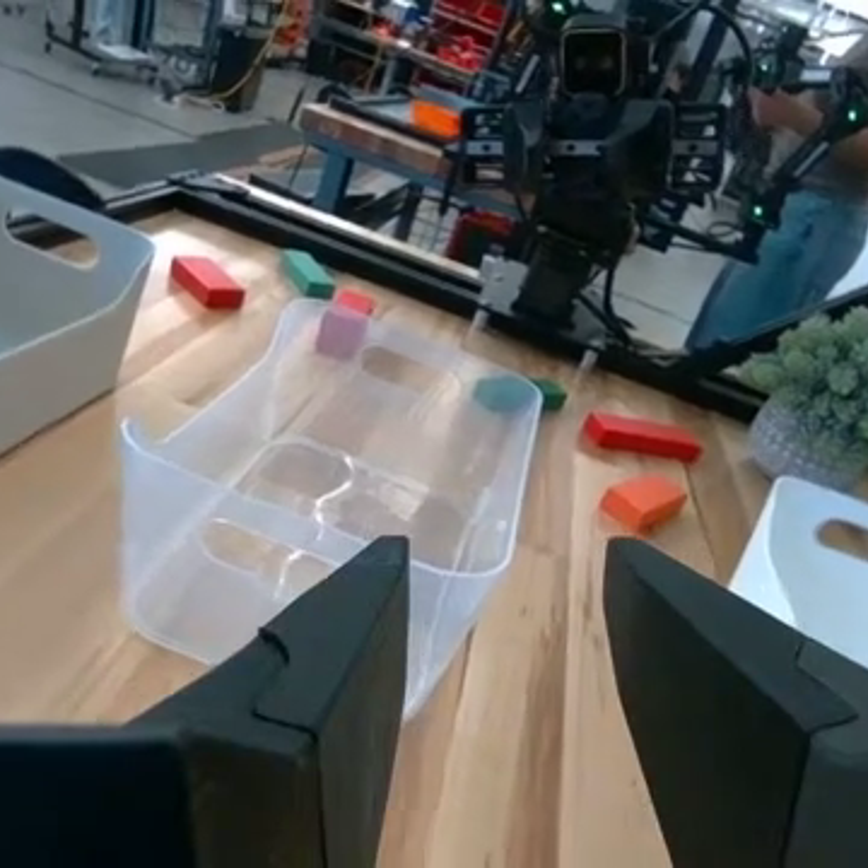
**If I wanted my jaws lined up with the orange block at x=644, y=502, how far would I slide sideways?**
11.0 centimeters to the right

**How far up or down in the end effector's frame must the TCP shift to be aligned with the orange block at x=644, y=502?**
14.7 centimeters down

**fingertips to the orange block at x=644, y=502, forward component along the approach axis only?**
34.9 centimeters

